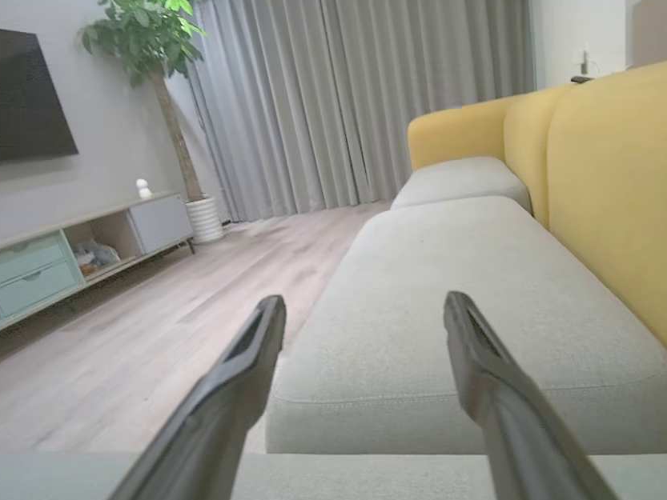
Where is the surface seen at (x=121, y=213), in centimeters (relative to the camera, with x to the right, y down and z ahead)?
(-134.0, -23.0, 259.3)

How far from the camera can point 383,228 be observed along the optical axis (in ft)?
3.935

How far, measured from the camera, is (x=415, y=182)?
6.706 ft

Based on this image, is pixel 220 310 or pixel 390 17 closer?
pixel 220 310

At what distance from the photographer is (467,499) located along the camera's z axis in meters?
0.294

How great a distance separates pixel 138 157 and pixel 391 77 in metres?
2.113

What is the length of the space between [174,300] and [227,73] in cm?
245.0

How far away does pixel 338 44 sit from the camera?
3.377 m

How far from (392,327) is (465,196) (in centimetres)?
108.3

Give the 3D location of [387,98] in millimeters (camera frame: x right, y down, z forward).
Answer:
(457, -1276, 3386)

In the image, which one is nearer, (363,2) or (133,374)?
(133,374)

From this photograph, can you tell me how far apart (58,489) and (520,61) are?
358.3 centimetres

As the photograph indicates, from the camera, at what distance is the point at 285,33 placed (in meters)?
3.473

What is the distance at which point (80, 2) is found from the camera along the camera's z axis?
9.340ft

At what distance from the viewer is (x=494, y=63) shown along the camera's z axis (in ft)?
10.113

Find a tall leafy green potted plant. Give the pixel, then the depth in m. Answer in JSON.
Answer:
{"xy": [148, 28], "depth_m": 2.847}

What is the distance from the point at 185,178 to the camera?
11.053ft

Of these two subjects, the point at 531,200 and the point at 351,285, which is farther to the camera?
the point at 531,200
